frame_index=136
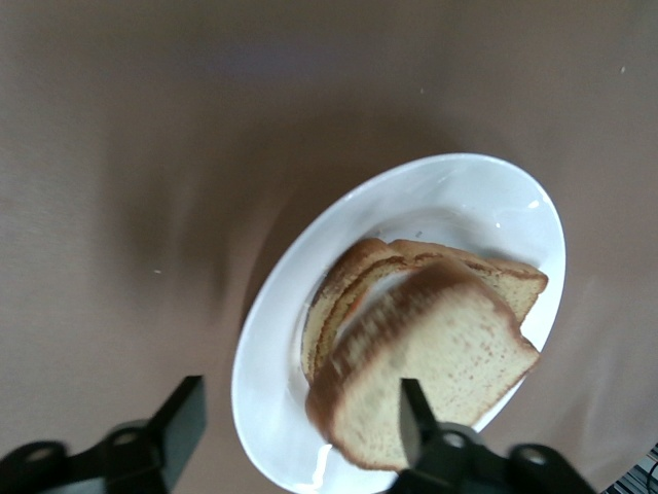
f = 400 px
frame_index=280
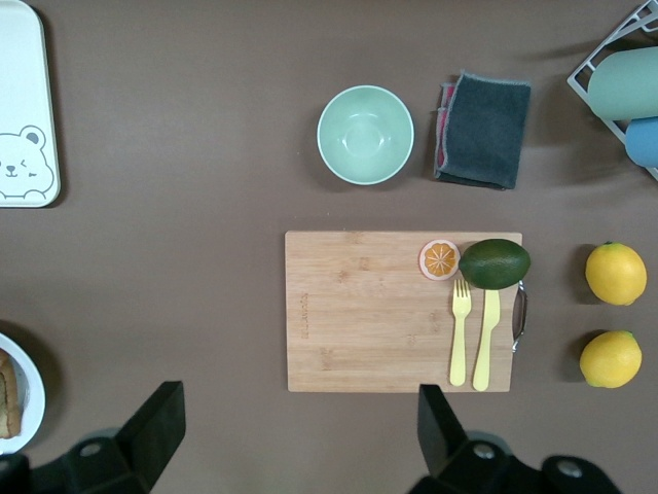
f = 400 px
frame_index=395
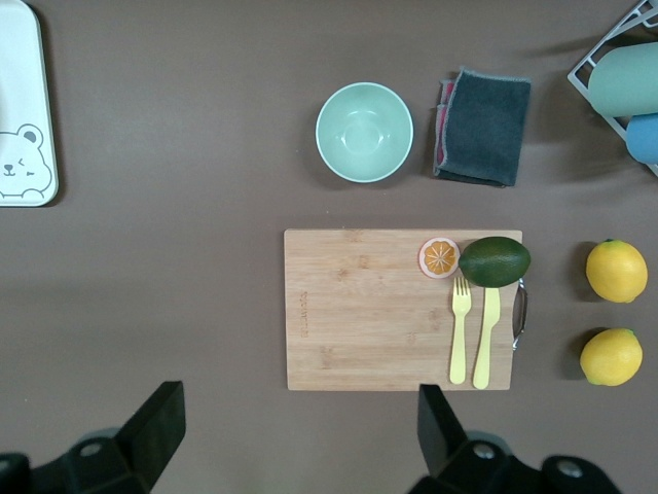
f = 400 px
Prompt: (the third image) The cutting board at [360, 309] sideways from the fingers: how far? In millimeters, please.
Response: 55 to the right

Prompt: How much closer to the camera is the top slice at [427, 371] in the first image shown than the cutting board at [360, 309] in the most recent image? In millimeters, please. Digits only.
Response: 386

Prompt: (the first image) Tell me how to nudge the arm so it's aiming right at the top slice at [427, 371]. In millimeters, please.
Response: 54 to the right; 2 up

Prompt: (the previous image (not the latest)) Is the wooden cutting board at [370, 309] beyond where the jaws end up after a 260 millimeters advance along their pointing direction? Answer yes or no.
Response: Yes

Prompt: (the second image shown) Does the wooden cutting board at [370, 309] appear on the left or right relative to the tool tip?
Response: right

